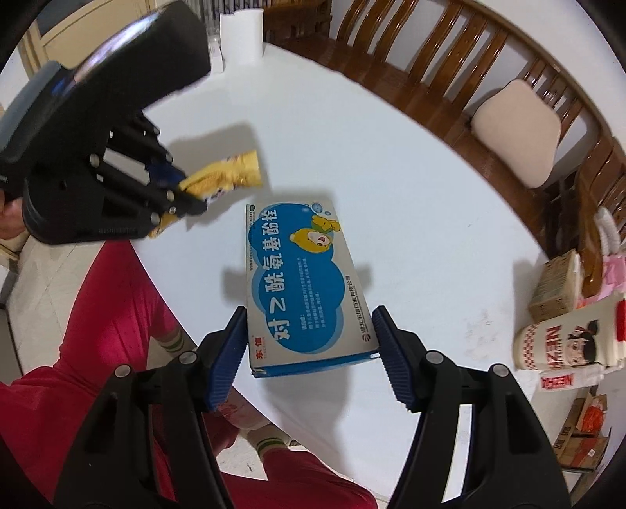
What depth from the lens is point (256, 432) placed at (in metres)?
0.516

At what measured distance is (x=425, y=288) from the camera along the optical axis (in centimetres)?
27.2

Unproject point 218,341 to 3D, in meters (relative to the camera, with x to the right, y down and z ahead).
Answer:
(-0.037, 0.035, 0.085)

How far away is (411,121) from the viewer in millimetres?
392

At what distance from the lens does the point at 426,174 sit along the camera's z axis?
34.2 cm

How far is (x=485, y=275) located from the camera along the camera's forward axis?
288mm

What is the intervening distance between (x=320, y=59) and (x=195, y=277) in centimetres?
116.3

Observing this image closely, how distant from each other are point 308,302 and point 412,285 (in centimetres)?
20.2

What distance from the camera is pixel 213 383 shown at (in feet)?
0.218

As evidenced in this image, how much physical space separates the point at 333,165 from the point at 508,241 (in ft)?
1.080

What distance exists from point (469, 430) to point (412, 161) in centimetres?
41.5

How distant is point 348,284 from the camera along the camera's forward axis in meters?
0.123

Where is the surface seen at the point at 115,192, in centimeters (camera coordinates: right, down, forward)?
(-10.1, -3.0, 9.0)

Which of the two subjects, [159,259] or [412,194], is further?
[412,194]

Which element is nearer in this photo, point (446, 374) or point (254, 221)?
point (446, 374)

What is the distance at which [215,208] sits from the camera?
285mm

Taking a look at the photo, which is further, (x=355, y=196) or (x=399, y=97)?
(x=399, y=97)

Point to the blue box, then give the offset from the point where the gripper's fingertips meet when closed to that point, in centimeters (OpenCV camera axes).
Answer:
(301,282), offset (-0.7, -2.1, -0.9)
